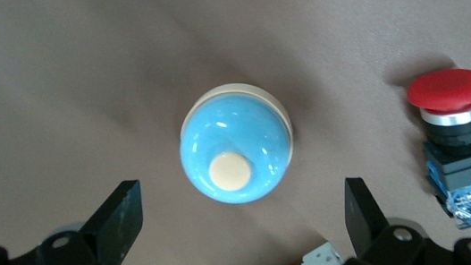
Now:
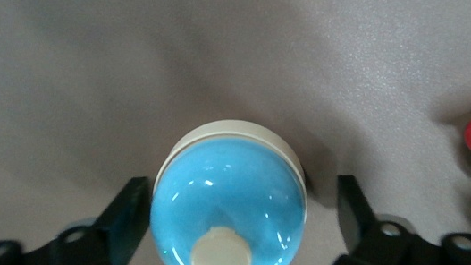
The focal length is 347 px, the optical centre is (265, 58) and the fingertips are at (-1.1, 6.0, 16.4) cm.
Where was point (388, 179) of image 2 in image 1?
[354, 127]
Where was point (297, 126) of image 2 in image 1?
[284, 87]
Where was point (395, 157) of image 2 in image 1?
[359, 110]
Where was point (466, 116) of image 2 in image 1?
[411, 79]
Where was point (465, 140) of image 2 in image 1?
[408, 96]
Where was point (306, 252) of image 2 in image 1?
[293, 183]
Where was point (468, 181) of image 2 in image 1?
[414, 128]
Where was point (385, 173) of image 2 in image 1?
[352, 122]
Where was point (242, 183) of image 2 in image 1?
[245, 125]
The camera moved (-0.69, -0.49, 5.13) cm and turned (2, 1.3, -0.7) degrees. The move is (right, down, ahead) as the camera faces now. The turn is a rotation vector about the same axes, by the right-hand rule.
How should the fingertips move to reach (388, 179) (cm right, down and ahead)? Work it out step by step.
Same point in image 1: (354, 127)
Lens distortion: small
Corrected for the turn = (354, 127) rotated by (-2, -1.3, 0.7) degrees = (345, 140)
Shift in x = 345 − 388 = -43 px
Pixels from centre = 345 − 265 = 80 px
Depth = (focal length × move right − pixels from centre × move ahead) ÷ shift = (347 × (-0.69) − 80 × 5.13) ÷ (-43) = (-239.43 − 410.4) ÷ (-43) = -649.83 ÷ (-43) = 15.1 cm
Right of the camera = (x − centre x) × depth ÷ focal length = (388 − 265) × 15.1 ÷ 347 = 5.4 cm
Down from the camera = (y − centre y) × depth ÷ focal length = (179 − 58) × 15.1 ÷ 347 = 5.3 cm
From the fingertips = (right, down, depth) − fingertips = (5.4, 5.3, 15.1) − (-1.1, 6.0, 16.4) = (6.5, -0.7, -1.3) cm
Would the fingertips close on that exact spot? no
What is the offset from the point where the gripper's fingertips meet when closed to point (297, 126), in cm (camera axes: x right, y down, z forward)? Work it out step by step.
Same point in image 1: (284, 87)
Lens distortion: small
Corrected for the turn = (284, 87) rotated by (-2, -1.3, 0.7) degrees = (276, 99)
Shift in y = 99 − 126 = -27 px
Pixels from centre = 99 − 58 = 41 px
Depth = (focal length × move down − pixels from centre × move ahead) ÷ shift = (347 × (-0.49) − 41 × 5.13) ÷ (-27) = (-170.03 − 210.33) ÷ (-27) = -380.36 ÷ (-27) = 14.1 cm
Right of the camera = (x − centre x) × depth ÷ focal length = (297 − 265) × 14.1 ÷ 347 = 1.3 cm
Down from the camera = (y − centre y) × depth ÷ focal length = (126 − 58) × 14.1 ÷ 347 = 2.8 cm
From the fingertips = (right, down, depth) − fingertips = (1.3, 2.8, 14.1) − (-1.1, 6.0, 16.4) = (2.4, -3.2, -2.3) cm
Would the fingertips close on that exact spot? no
